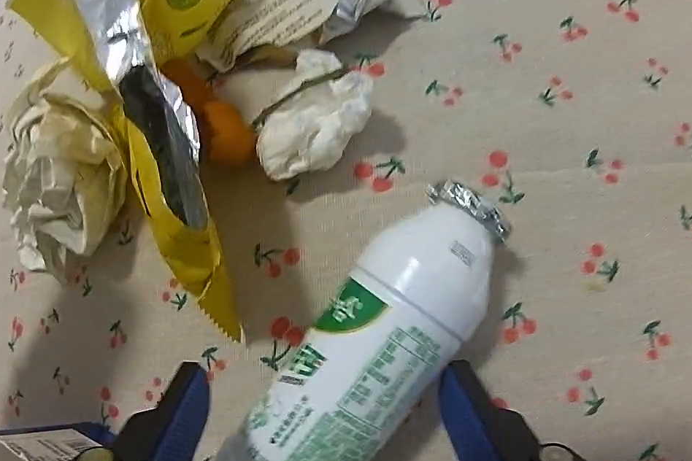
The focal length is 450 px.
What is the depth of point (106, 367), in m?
0.169
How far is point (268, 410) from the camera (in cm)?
11.2
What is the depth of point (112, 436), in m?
0.161
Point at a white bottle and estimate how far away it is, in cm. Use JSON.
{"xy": [414, 296], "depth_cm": 10.5}
